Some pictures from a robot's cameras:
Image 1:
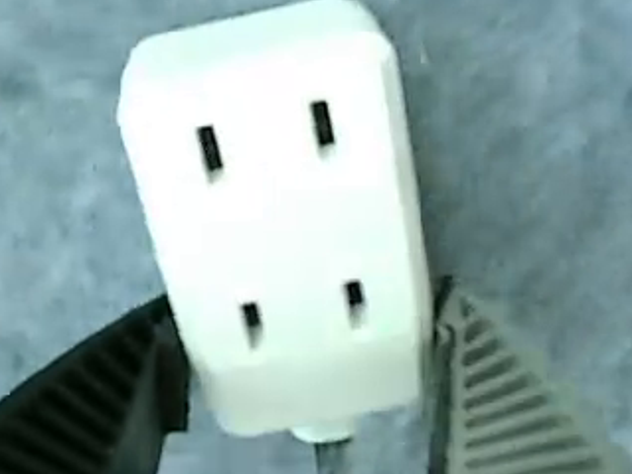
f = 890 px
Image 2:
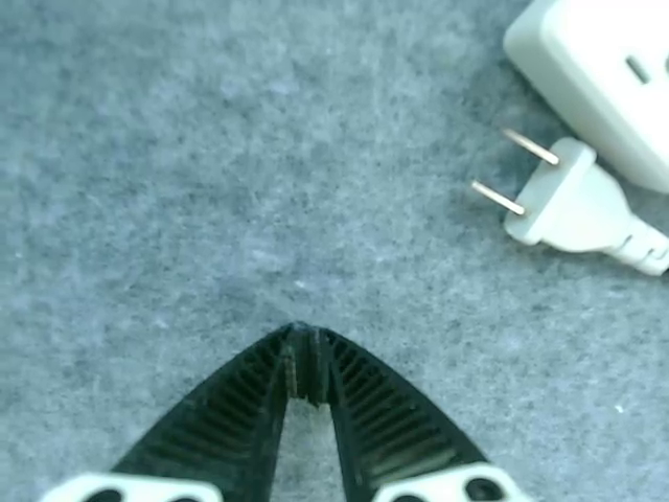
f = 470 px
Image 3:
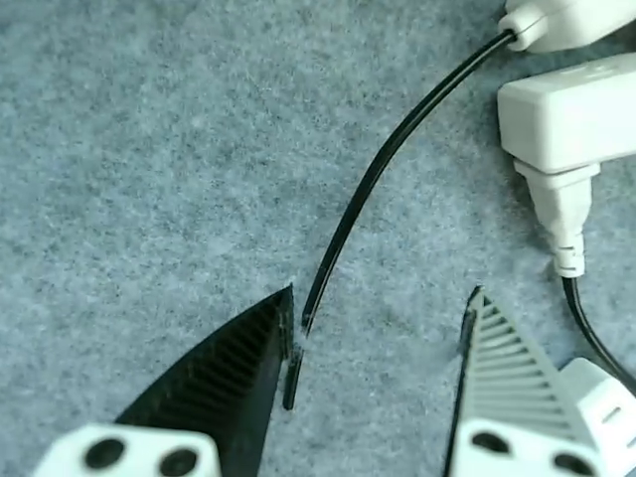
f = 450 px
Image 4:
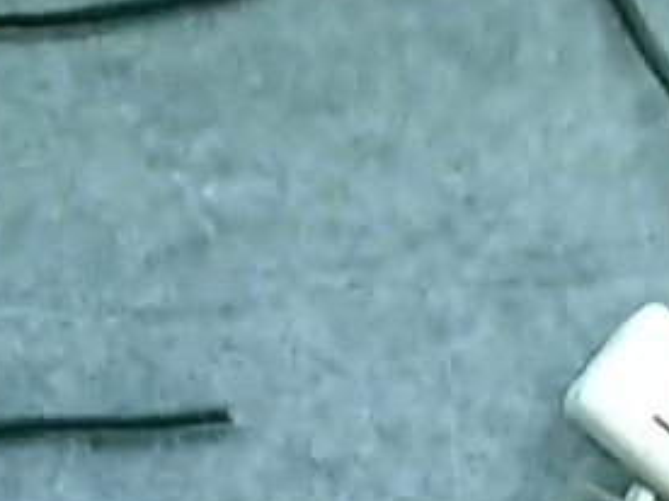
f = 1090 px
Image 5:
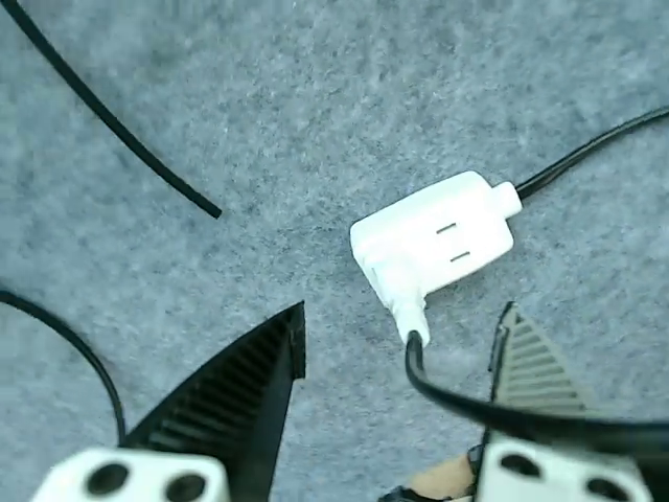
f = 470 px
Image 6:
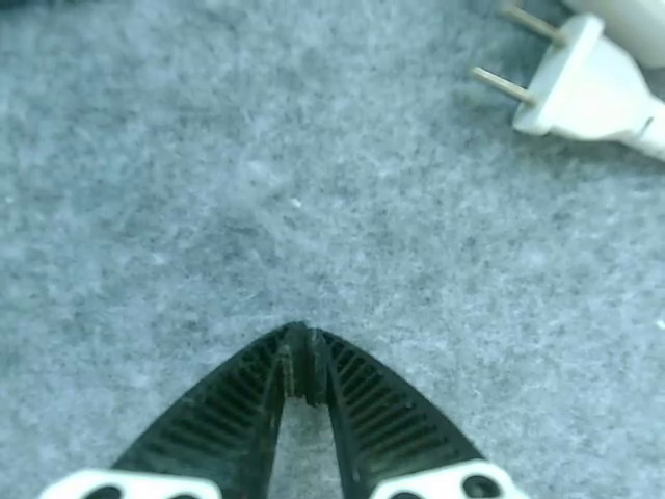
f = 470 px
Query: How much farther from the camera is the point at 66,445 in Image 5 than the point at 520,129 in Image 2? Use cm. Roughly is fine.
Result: 12 cm.
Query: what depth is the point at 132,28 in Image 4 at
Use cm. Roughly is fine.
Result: Around 29 cm.
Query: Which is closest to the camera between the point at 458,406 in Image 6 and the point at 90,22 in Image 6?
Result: The point at 90,22 in Image 6.
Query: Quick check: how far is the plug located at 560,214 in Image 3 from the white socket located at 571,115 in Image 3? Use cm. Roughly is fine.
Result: Around 3 cm.
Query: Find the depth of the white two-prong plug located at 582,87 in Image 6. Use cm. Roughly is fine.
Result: Around 9 cm.
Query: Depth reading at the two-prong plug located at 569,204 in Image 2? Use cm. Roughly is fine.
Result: Around 10 cm.
